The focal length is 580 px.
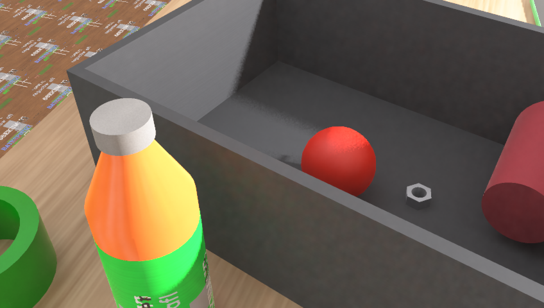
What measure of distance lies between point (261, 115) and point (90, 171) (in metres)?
0.17

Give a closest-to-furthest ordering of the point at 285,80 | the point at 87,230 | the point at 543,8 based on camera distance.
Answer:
the point at 87,230, the point at 285,80, the point at 543,8

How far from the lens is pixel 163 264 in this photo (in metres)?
0.32

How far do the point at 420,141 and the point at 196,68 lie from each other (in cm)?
22.0

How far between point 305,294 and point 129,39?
243mm

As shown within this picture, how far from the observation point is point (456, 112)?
549mm

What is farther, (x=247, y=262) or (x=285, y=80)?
(x=285, y=80)

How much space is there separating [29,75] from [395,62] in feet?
6.01

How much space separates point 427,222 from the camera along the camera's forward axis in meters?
0.47

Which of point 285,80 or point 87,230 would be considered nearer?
point 87,230

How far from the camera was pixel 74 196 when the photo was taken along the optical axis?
507mm

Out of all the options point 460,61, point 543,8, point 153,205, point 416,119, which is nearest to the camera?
point 153,205

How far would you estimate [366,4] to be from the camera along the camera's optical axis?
21.45 inches

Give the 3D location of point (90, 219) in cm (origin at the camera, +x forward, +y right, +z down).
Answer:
(30.7, -9.6, 3.5)

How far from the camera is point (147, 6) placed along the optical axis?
2.47 meters

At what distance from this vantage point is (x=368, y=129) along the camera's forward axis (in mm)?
560

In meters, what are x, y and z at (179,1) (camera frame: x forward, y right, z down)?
(0.784, -0.125, -0.205)

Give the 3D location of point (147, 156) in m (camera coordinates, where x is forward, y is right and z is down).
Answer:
(0.293, -0.062, 0.001)

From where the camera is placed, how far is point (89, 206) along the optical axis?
1.012ft

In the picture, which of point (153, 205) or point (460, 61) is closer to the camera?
point (153, 205)

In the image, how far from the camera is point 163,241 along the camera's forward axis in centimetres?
30.7

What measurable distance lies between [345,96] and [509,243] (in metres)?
0.23

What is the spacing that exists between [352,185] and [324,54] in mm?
203
